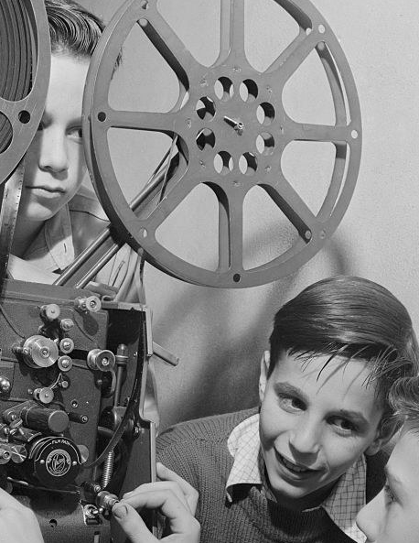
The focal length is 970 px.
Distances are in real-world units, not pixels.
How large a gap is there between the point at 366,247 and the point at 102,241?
0.71 meters

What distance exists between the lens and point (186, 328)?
96.5 inches

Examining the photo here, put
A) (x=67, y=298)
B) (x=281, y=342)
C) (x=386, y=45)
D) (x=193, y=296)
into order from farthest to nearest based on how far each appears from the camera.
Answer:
(x=193, y=296), (x=386, y=45), (x=281, y=342), (x=67, y=298)

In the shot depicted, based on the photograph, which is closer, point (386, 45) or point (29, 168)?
point (29, 168)

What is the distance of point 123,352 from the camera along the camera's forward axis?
1321mm

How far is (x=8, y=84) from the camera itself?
51.2 inches

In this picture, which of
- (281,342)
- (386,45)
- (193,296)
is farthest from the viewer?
(193,296)

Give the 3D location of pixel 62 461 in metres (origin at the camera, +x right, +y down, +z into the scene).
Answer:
(-0.18, 0.24, 1.20)

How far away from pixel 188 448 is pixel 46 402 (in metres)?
0.47

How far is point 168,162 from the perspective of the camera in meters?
1.46

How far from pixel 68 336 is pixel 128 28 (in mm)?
444

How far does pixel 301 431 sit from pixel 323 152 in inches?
30.9

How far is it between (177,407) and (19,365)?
4.12ft

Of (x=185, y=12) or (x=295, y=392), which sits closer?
(x=295, y=392)

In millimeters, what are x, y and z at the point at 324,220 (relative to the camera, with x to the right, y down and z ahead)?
(191, -85, 1612)

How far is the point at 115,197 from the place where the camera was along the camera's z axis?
4.48 feet

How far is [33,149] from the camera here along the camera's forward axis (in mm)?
1476

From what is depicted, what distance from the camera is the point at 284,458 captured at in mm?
1500

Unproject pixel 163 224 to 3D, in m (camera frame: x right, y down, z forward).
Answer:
(-0.12, -0.12, 2.53)

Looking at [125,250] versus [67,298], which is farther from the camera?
[125,250]

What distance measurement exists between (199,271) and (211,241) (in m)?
0.89

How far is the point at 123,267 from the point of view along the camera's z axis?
1619mm

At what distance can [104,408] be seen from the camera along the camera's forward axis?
4.34 ft
